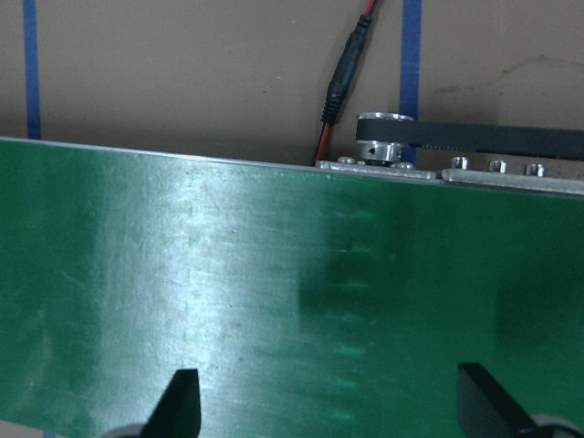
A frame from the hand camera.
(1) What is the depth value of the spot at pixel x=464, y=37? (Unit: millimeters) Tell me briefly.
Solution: The depth is 223 mm.
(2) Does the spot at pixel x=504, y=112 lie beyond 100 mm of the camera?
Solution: yes
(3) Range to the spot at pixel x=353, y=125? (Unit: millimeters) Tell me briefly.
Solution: Roughly 239 mm from the viewpoint.
